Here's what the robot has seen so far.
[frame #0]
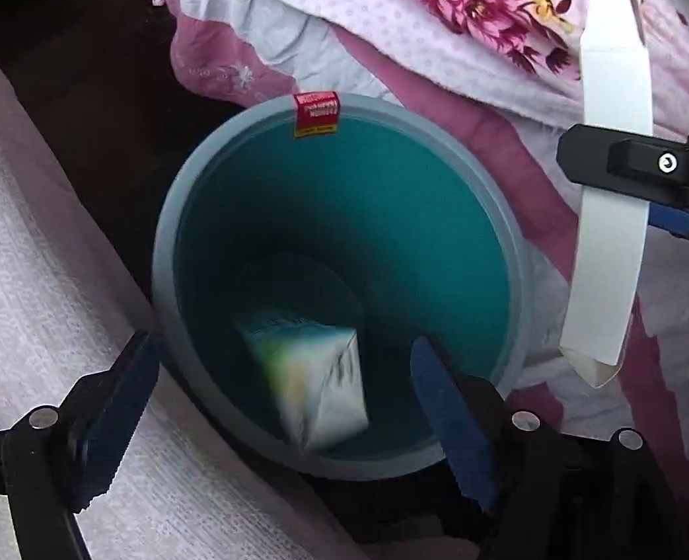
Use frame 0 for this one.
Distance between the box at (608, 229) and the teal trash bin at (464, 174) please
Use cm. 16.8 centimeters.
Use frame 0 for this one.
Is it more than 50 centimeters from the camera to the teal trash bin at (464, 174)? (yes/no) No.
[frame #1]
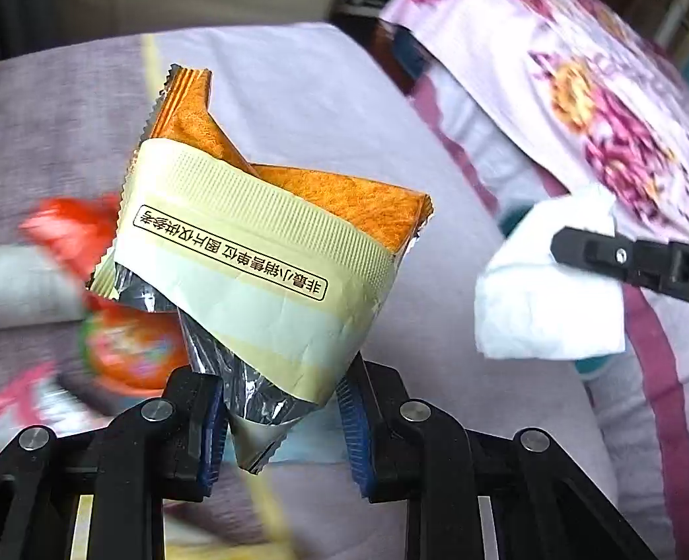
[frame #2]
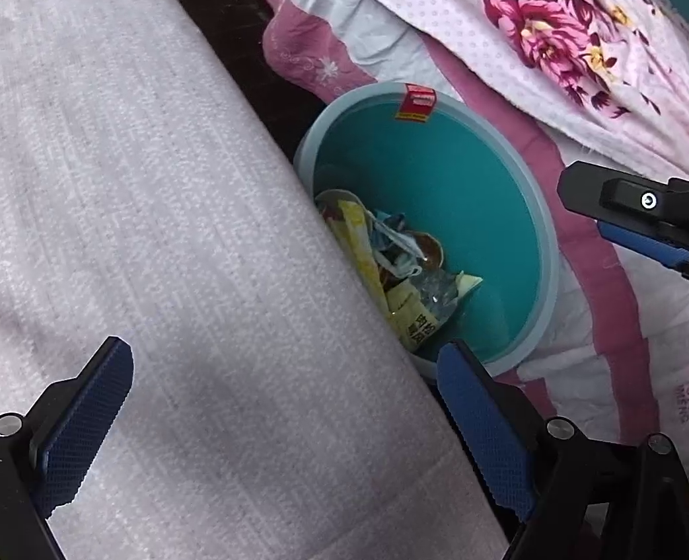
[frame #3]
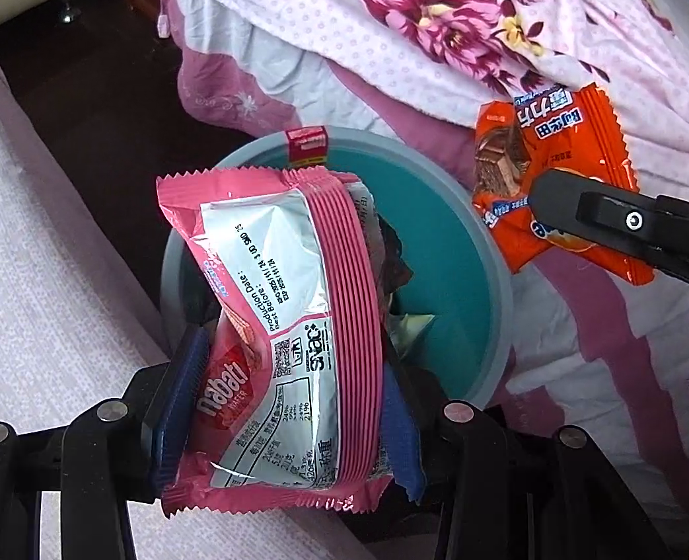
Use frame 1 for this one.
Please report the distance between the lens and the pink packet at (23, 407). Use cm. 13.1 centimeters.
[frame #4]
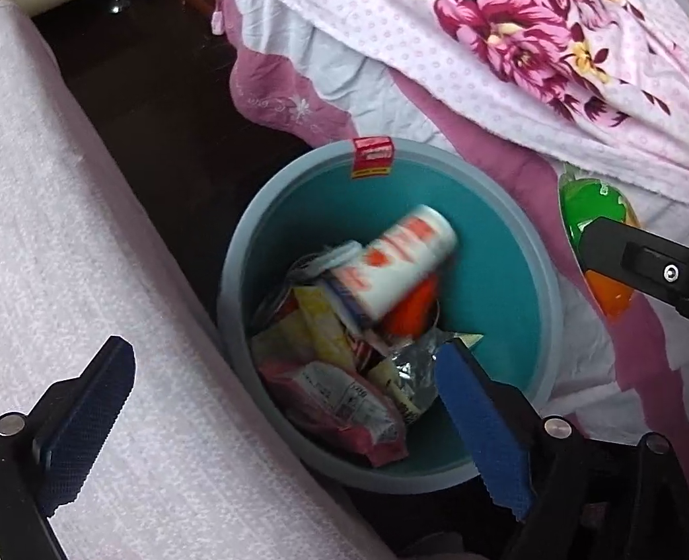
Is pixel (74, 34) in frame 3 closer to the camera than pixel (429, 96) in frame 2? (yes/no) No.
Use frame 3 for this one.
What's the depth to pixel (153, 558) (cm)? 12.2 centimeters.
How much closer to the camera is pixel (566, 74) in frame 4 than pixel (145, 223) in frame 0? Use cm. 44.3 centimeters.
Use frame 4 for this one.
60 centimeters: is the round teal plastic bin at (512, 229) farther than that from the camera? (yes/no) No.
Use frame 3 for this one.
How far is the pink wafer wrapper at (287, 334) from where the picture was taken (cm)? 10.1 centimeters.
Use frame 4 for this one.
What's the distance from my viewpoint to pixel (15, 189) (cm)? 14.9 centimeters.
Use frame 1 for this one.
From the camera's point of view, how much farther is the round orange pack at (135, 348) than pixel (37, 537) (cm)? 13.4 centimeters.
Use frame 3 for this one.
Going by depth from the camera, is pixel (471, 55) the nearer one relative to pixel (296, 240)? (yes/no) No.
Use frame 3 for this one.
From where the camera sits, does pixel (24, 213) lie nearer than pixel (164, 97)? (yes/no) Yes.
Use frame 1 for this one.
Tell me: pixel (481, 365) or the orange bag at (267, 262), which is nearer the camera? The orange bag at (267, 262).
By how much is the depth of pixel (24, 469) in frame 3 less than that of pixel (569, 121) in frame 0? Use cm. 16.6 centimeters.
